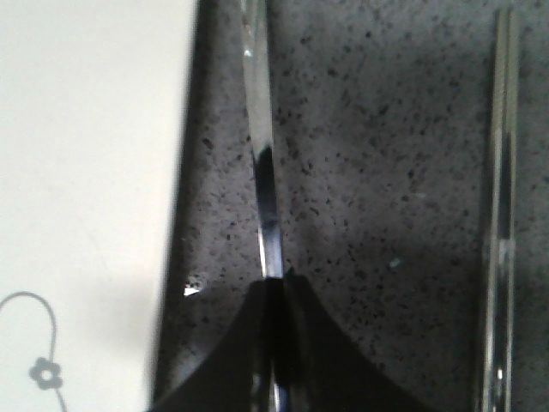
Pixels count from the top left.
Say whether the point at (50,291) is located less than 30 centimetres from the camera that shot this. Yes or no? Yes.
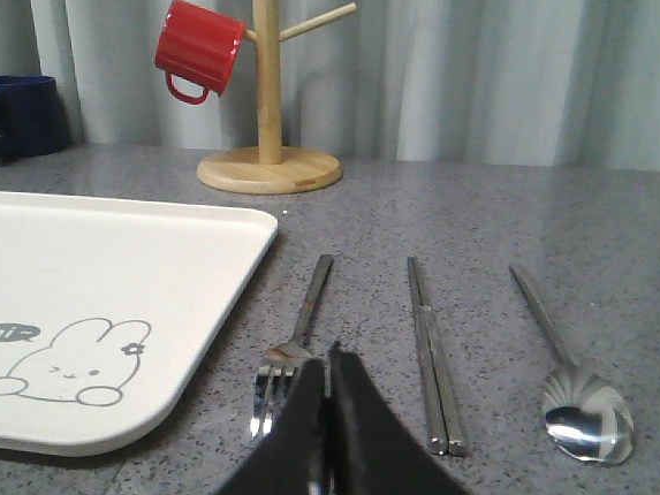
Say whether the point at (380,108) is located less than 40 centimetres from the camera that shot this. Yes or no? No.
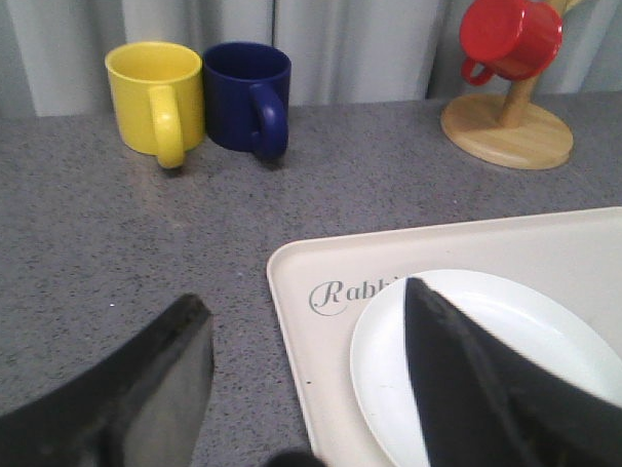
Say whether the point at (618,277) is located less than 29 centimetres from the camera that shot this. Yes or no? No.
